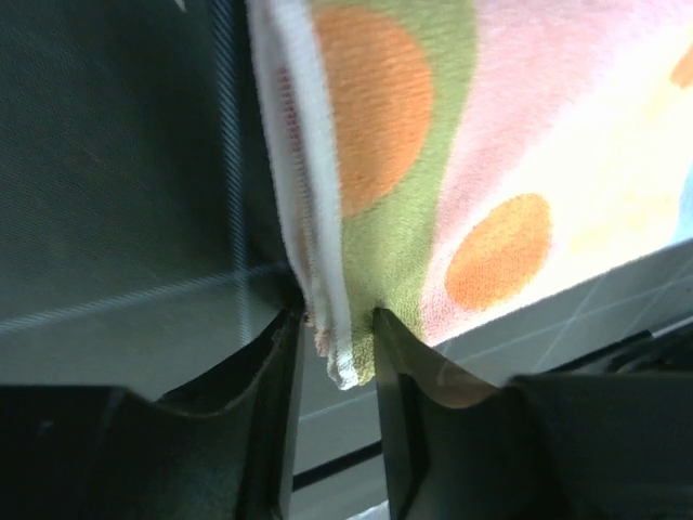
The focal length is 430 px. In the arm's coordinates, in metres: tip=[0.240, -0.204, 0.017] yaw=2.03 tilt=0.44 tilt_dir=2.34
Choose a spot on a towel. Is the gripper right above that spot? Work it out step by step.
Towel: at (478, 156)
Spot straight below the gripper: (338, 314)
Gap right in the image ≈ 0.044 m
Gap up in the image ≈ 0.054 m
Image right, in the arm's axes = (cos(yaw), sin(yaw)) = (cos(2.03), sin(2.03)) = (-0.443, 0.896)
Image up, in the arm's axes = (-sin(yaw), cos(yaw)) = (-0.896, -0.443)
Move = gap right · image right + gap up · image up = 0.044 · (-0.443, 0.896) + 0.054 · (-0.896, -0.443) = (-0.068, 0.016) m
Goal = tip + move = (0.240, -0.204) + (-0.068, 0.016) = (0.172, -0.188) m
Length of the move = √((-0.068)² + 0.016²) = 0.070 m
Lined up (within 0.02 m)? 0.070 ≥ 0.02, so no
